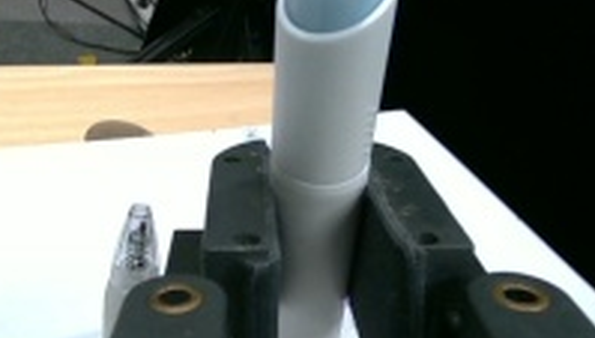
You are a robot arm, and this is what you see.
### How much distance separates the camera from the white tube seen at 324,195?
3.7 inches

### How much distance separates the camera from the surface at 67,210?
12.0 inches

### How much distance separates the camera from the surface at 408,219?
3.4 inches

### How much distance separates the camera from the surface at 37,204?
11.8 inches

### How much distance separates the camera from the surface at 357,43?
3.1 inches

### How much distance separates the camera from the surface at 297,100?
3.3 inches

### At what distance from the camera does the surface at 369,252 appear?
3.7 inches

